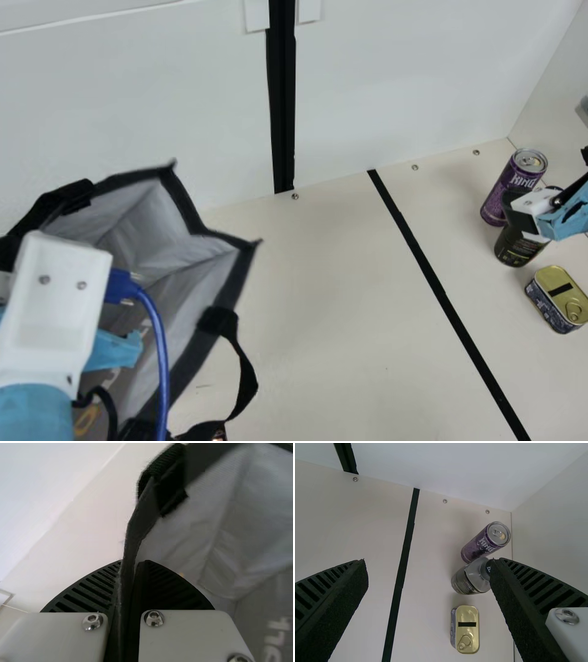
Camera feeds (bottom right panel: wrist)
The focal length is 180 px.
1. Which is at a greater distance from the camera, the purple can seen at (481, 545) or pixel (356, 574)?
The purple can seen at (481, 545)
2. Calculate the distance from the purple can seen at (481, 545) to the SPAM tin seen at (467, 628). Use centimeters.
~18.6 cm
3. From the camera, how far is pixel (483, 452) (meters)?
~0.400 m
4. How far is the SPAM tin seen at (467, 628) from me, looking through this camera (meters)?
~0.398 m
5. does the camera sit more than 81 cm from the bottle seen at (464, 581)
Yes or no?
No
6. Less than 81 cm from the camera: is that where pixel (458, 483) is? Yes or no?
Yes
